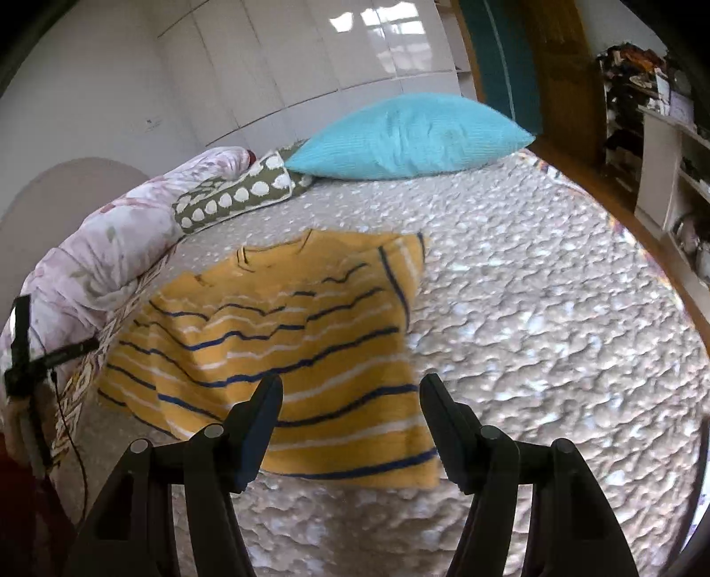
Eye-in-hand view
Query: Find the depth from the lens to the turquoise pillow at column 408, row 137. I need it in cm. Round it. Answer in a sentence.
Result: In camera coordinates, the turquoise pillow at column 408, row 137 has a depth of 34 cm.
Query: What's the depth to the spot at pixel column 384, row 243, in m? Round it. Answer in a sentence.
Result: From the lens, the spot at pixel column 384, row 243 is about 0.27 m away.
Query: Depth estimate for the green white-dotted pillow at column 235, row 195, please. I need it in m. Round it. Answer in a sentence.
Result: Along the camera's viewing axis, the green white-dotted pillow at column 235, row 195 is 0.48 m out.
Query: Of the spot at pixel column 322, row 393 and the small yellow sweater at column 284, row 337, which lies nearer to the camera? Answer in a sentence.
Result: In this photo, of the spot at pixel column 322, row 393 and the small yellow sweater at column 284, row 337, the one closer to the camera is the spot at pixel column 322, row 393.
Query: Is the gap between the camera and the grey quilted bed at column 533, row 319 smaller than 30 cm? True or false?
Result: True
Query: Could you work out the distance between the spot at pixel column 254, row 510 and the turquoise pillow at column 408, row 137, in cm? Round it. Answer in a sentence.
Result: The real-world distance between the spot at pixel column 254, row 510 and the turquoise pillow at column 408, row 137 is approximately 46 cm.
